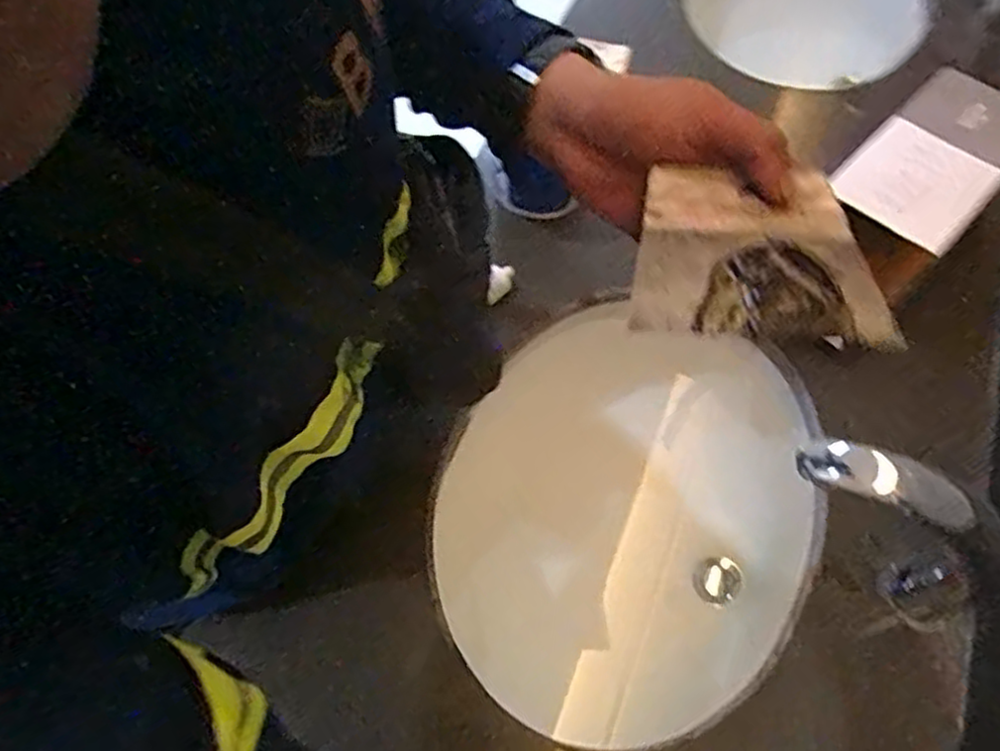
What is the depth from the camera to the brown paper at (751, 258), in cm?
31.3
